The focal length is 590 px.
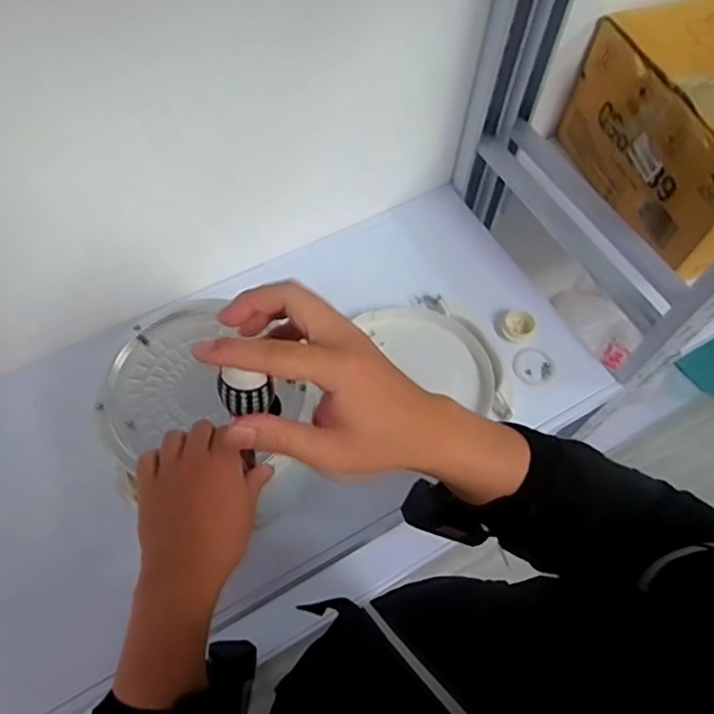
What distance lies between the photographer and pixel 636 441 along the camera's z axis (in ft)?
6.323

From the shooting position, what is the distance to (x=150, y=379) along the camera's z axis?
1.823 feet

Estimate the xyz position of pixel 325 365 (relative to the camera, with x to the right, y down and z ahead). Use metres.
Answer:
(-0.018, 0.005, 0.338)

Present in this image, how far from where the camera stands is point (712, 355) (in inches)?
65.82

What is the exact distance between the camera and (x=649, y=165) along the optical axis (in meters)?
0.812

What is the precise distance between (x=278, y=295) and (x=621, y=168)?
2.318 feet

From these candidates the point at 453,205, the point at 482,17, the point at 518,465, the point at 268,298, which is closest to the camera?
the point at 268,298

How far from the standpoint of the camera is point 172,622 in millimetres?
390

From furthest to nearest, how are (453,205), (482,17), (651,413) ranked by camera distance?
(651,413), (453,205), (482,17)

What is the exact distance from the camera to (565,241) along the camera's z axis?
0.771 m

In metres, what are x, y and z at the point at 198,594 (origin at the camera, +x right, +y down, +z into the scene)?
(-0.108, 0.162, 0.405)

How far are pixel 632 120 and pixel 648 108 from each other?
0.031m

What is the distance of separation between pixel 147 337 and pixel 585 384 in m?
0.551

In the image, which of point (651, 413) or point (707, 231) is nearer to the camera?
point (707, 231)

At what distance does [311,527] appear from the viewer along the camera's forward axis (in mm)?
660

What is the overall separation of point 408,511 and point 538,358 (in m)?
0.412

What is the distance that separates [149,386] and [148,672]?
0.254m

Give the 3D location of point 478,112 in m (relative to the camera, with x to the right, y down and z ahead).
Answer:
(0.167, -0.337, 0.818)

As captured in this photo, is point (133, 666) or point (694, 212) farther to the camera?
point (694, 212)

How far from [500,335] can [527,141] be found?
29.3 cm

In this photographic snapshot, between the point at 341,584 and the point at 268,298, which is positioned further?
the point at 341,584

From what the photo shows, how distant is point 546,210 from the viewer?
0.793 m

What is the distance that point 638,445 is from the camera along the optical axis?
193.4 cm
